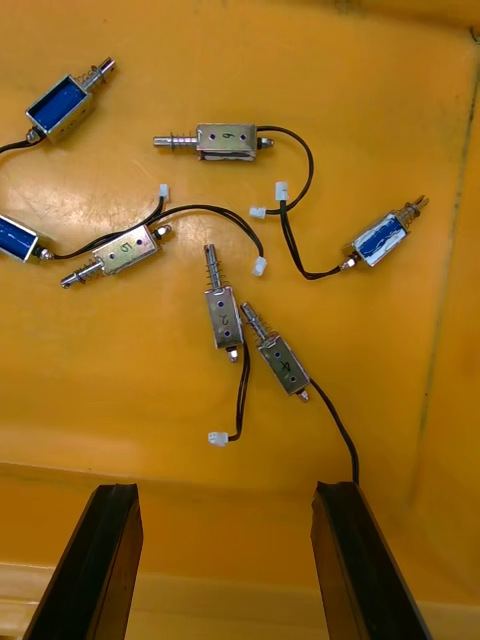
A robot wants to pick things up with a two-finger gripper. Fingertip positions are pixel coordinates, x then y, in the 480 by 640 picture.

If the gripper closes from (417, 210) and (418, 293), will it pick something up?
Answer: No

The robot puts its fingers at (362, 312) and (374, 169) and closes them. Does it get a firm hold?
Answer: Yes

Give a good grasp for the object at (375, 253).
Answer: [[347, 210], [347, 294]]

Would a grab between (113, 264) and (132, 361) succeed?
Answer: No

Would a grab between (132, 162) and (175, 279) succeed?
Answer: Yes

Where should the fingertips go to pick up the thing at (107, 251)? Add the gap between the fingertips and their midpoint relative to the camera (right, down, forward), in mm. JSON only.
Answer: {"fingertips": [[135, 198], [152, 274]], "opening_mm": 40, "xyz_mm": [-45, -38, 205]}

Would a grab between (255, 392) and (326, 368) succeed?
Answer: Yes

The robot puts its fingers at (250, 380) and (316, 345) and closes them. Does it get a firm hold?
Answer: Yes

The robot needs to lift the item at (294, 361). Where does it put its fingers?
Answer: [[247, 371], [303, 332]]

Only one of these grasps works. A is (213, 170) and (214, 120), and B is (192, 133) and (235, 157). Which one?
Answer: A

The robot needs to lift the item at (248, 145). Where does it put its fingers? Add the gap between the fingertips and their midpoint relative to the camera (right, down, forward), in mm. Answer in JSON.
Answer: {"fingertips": [[213, 179], [214, 111]], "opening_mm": 36, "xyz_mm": [-9, -86, 204]}

